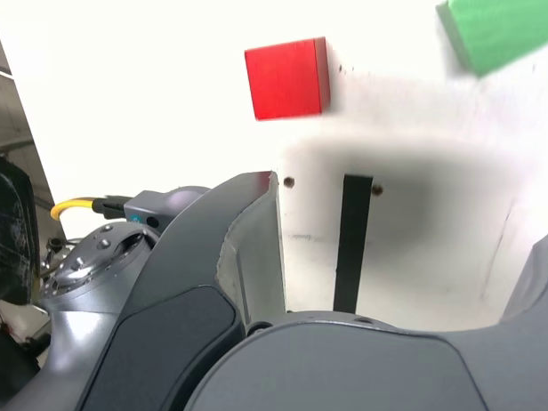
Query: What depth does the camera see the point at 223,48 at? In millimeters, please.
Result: Around 231mm.
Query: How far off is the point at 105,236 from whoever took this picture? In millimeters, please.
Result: About 205mm from the camera.
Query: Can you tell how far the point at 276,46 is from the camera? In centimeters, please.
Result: The point at 276,46 sits about 19cm away.
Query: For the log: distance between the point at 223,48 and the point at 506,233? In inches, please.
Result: Around 9in, point to point.
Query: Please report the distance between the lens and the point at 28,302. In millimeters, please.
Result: Around 983mm.
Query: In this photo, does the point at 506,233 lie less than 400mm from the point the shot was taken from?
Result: yep
